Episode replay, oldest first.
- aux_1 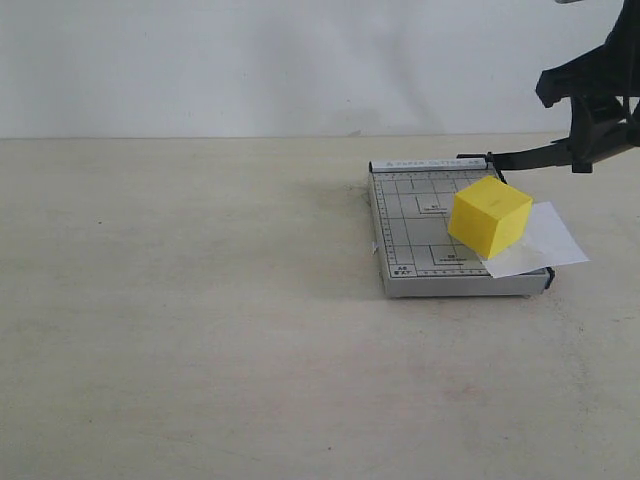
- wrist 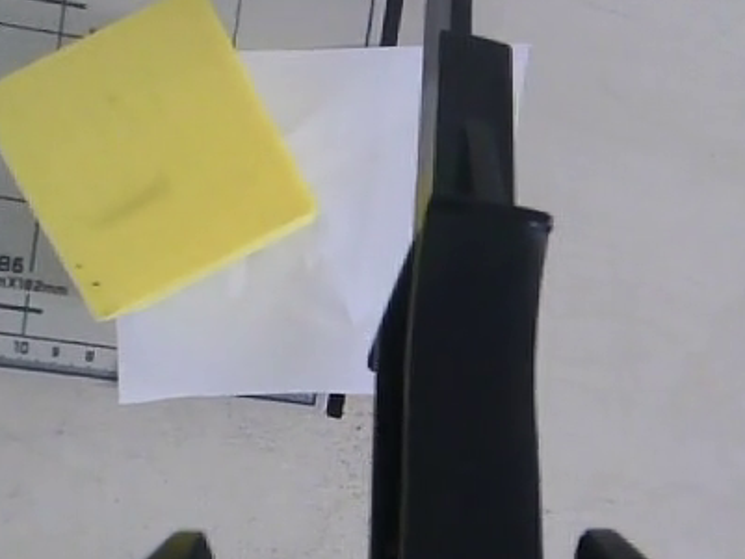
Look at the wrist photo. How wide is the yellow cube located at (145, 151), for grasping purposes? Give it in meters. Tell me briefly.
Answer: Around 0.060 meters across.
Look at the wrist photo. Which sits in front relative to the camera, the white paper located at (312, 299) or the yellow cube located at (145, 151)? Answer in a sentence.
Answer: The closer one is the yellow cube.
